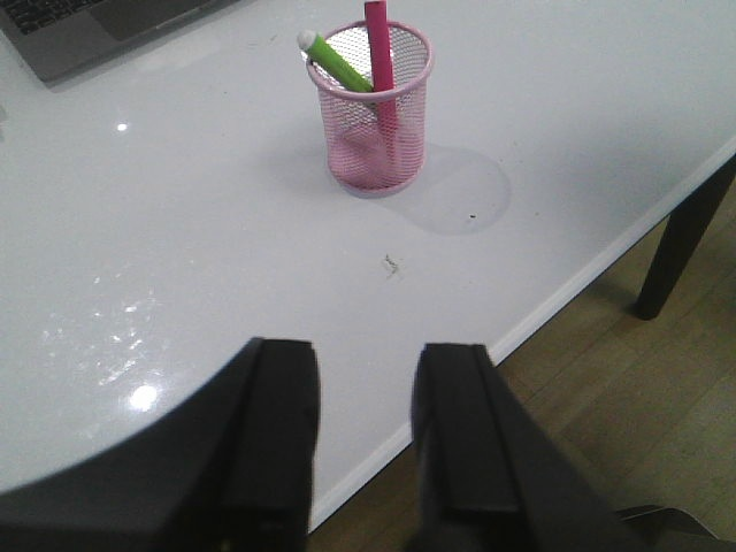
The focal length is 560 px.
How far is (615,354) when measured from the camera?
3.703ft

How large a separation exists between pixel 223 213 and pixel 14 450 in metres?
0.208

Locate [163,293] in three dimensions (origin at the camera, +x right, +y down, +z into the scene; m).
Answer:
(-0.147, 0.031, 0.407)

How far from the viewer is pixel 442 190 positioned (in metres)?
0.448

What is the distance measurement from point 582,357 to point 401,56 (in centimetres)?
88.9

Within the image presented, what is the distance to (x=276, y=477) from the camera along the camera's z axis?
7.7 centimetres

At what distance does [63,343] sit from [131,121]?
224 millimetres

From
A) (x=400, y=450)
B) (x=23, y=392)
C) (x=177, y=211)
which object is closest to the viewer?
(x=400, y=450)

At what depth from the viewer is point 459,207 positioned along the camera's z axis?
43.6cm

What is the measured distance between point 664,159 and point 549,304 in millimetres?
171

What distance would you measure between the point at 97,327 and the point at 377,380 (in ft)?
0.654

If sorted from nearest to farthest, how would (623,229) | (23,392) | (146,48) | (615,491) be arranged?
(23,392) < (623,229) < (146,48) < (615,491)

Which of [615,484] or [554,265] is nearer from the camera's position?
[554,265]

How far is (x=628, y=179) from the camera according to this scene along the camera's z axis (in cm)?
44.2

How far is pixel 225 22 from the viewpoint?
60.3cm

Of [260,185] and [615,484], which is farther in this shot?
[615,484]

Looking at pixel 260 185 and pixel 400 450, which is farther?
pixel 260 185

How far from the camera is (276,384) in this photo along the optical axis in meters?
0.099

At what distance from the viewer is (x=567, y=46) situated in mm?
544

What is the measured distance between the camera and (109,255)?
430 mm

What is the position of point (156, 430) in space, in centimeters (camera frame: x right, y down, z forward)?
(-3.0, 2.6, 8.1)

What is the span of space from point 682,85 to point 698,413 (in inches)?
30.87

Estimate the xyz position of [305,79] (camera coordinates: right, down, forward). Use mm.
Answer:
(-61, -163, 540)
